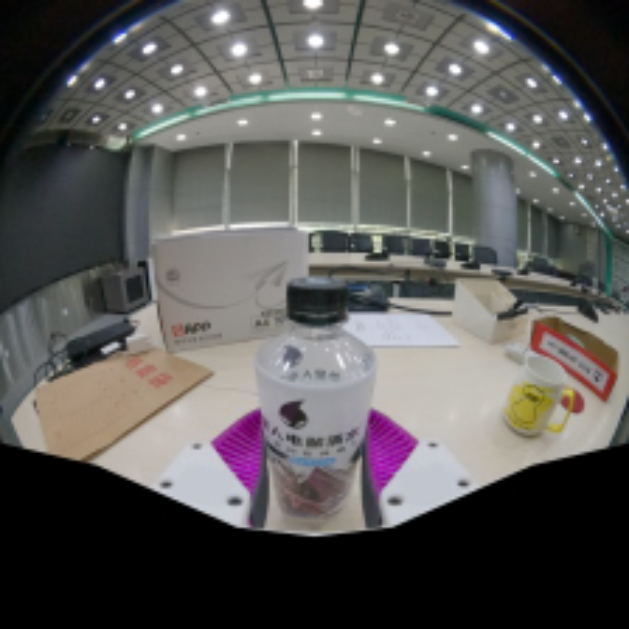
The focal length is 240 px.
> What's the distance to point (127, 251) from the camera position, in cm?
Approx. 317.2 centimeters.
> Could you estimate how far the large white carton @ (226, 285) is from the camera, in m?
Approx. 0.442 meters.
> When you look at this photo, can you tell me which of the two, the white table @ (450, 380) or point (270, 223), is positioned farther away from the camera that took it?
Point (270, 223).
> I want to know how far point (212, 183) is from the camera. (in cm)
Approx. 433.0 centimeters.
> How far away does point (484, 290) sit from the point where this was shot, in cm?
Approx. 57.2 centimeters.
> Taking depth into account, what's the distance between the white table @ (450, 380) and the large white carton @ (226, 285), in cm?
Approx. 43.5 centimeters.
